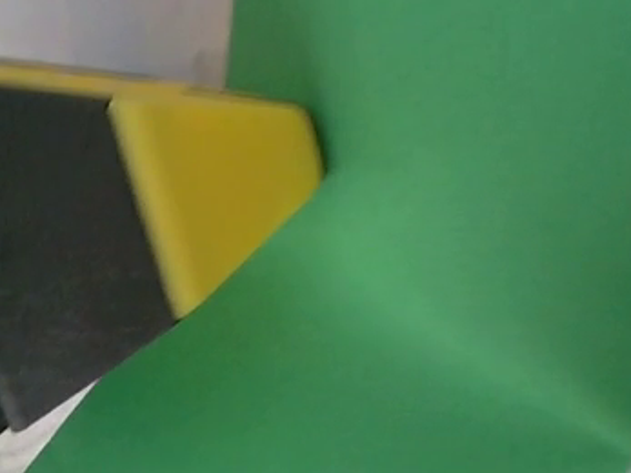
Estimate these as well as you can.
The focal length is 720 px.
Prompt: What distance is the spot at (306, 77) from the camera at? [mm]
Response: 130 millimeters, roughly.

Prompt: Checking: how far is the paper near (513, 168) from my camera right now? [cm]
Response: Estimated at 10.5 centimeters.

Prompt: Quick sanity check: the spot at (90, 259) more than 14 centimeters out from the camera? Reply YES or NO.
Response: NO

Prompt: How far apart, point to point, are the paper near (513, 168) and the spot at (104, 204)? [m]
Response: They're about 0.060 meters apart.

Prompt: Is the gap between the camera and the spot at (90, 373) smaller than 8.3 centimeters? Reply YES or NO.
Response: NO

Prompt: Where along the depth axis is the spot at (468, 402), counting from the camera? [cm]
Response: Depth: 12.0 centimeters.

